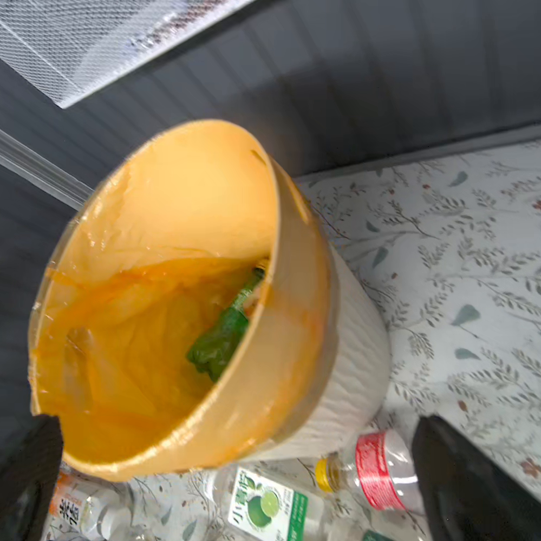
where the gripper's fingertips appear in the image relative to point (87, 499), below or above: above
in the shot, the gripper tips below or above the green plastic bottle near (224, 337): below
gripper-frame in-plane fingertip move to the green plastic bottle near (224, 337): 1 cm left; 23 cm down
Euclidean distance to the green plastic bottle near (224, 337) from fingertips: 37 cm
